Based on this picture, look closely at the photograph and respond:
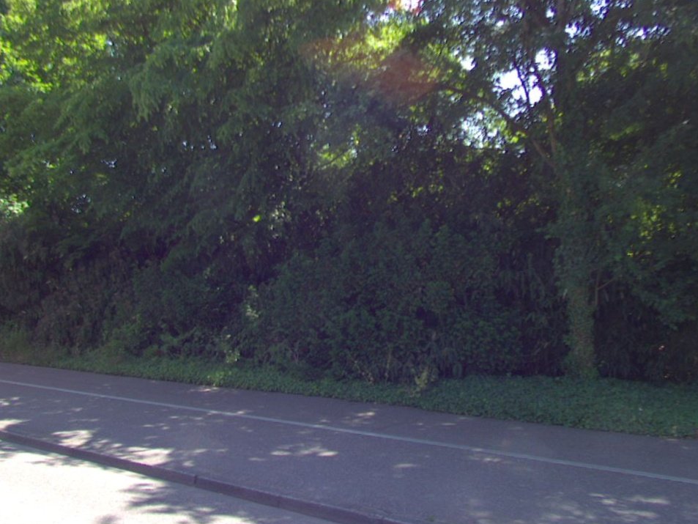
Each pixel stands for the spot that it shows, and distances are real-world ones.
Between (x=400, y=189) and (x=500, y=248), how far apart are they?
2.13 metres

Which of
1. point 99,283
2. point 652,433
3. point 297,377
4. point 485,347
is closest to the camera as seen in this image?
point 652,433

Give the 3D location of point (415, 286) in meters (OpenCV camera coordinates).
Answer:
(0.96, 0.35, 11.03)

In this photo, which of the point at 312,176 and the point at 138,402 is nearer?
the point at 138,402

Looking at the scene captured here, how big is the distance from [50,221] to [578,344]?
14734 mm

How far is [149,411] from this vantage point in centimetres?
1074

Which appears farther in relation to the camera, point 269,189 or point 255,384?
point 269,189

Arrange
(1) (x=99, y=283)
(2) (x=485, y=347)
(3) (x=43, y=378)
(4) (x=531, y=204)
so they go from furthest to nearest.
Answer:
(1) (x=99, y=283), (3) (x=43, y=378), (4) (x=531, y=204), (2) (x=485, y=347)

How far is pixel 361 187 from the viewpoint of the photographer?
14.3 metres

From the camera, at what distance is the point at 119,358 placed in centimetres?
1439

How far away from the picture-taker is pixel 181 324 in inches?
560

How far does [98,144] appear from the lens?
1619 cm

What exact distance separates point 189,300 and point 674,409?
8566 mm

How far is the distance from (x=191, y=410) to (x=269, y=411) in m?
1.20

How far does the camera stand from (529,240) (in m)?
12.5

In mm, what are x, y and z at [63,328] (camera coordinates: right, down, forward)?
(-7206, 1631, 17753)

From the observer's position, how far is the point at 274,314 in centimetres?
1342

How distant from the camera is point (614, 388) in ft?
35.2

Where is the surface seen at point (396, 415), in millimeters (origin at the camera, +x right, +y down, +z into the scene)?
(643, 2075, 10255)

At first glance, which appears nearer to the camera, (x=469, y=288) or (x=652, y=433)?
(x=652, y=433)

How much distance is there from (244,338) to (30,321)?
836 cm

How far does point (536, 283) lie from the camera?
11.3 m

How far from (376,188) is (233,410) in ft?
15.5
